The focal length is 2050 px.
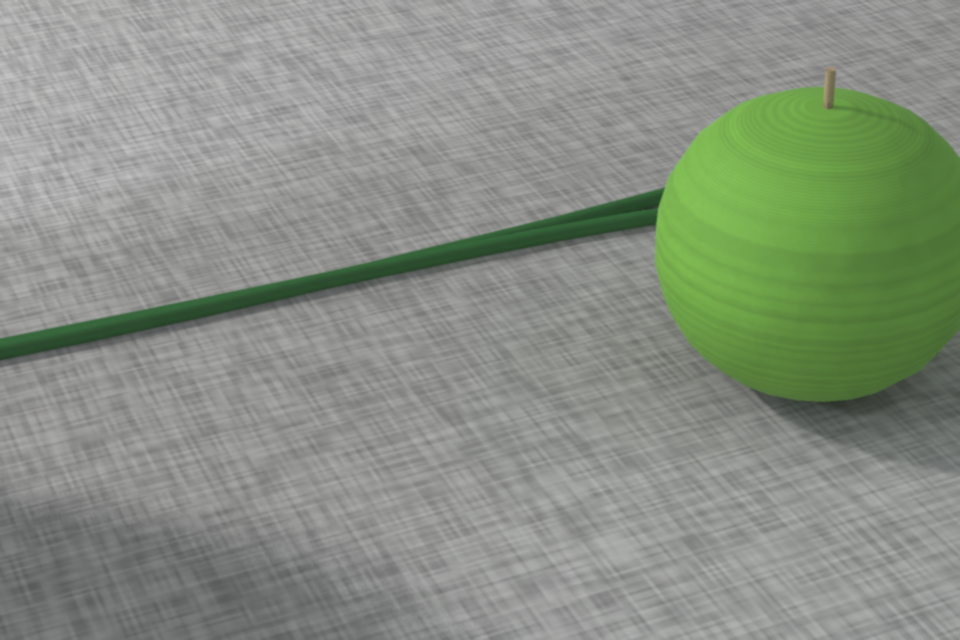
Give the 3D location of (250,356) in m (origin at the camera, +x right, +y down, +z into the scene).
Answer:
(-0.062, 0.010, 0.554)

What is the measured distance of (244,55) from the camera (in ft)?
2.39

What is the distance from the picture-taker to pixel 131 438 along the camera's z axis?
1.707ft

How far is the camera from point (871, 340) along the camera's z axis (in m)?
0.49

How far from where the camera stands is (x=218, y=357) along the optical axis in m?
0.55

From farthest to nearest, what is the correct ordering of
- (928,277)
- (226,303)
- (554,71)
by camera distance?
(554,71)
(226,303)
(928,277)

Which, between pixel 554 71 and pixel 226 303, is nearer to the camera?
pixel 226 303

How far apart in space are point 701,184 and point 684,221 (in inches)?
0.40

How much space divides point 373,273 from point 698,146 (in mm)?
116

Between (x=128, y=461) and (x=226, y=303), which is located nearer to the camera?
(x=128, y=461)

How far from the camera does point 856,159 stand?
489mm

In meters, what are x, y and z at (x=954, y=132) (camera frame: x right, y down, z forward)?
(0.155, -0.061, 0.666)

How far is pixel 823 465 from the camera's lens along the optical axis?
1.658 ft

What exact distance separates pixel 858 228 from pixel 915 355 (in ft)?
0.13

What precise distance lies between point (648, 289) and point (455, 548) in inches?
5.18

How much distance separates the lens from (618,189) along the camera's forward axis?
0.64 meters

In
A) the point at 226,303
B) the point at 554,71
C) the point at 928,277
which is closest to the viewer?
the point at 928,277

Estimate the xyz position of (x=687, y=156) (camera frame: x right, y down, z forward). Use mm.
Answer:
(52, -41, 515)

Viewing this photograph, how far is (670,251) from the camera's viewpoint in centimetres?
51.0

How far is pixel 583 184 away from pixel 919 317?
0.17 meters

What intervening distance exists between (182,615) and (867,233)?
182mm

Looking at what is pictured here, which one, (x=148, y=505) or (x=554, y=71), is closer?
(x=148, y=505)

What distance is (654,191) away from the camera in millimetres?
623
